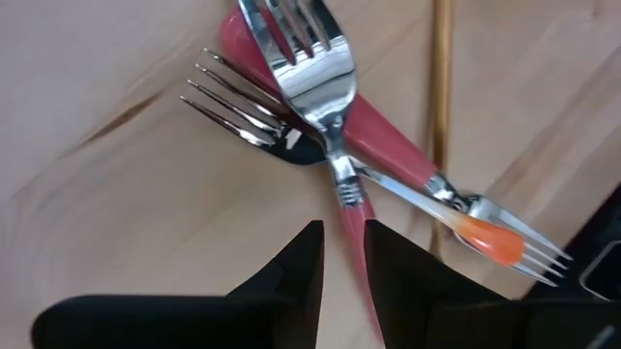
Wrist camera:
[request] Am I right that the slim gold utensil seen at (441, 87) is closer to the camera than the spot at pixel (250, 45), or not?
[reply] No
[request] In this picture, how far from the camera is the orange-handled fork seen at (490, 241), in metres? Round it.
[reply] Roughly 0.15 metres
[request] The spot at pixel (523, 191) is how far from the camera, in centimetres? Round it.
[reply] Roughly 18 centimetres
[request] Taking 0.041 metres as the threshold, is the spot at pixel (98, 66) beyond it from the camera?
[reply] Yes
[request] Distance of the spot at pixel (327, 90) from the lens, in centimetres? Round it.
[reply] Roughly 10 centimetres
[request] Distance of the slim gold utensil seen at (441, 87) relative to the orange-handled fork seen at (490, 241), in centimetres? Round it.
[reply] Roughly 8 centimetres
